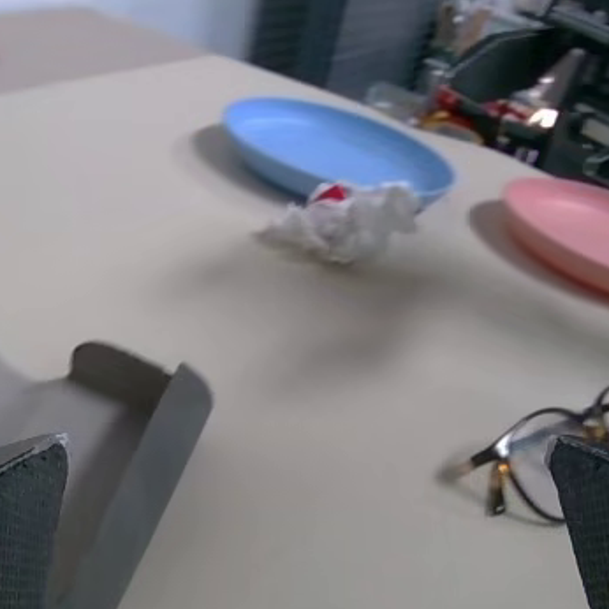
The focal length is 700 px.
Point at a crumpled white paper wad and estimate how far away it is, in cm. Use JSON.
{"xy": [347, 219], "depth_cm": 41.7}
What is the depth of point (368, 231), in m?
0.420
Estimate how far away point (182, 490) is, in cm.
24.9
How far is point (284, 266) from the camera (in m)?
0.414
